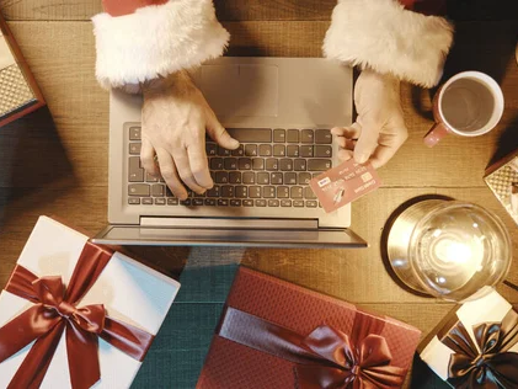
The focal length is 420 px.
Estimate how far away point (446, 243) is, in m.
0.771
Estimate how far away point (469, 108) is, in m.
0.759
